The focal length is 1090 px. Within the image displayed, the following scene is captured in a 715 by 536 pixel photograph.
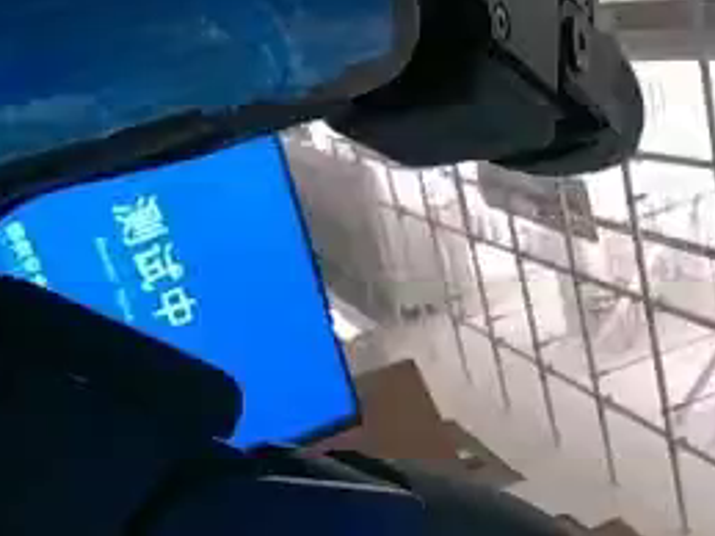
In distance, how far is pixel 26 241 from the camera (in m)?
1.168

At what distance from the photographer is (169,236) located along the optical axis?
1221mm

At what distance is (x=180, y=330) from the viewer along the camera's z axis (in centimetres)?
122.6

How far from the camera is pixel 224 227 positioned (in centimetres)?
124.1
